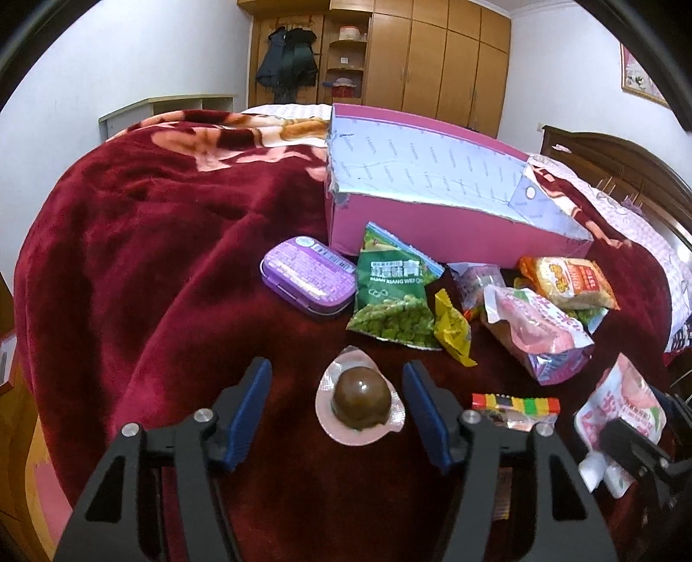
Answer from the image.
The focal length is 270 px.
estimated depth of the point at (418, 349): 13.5 centimeters.
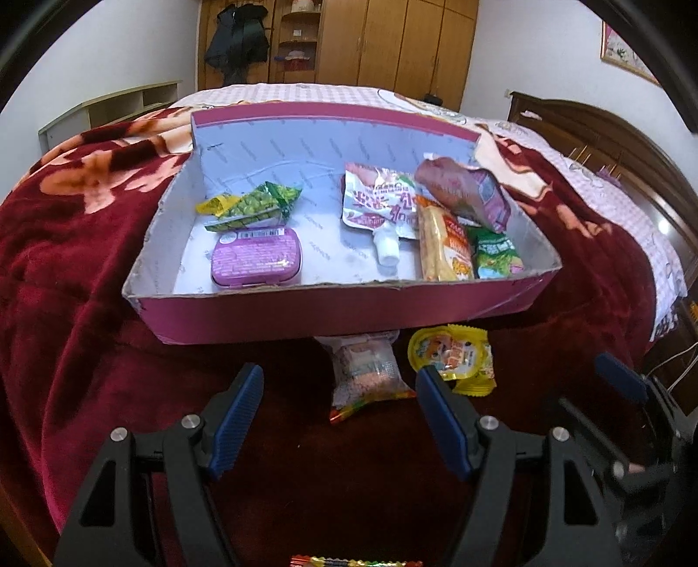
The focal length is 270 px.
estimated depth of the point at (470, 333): 15.4 centimeters.
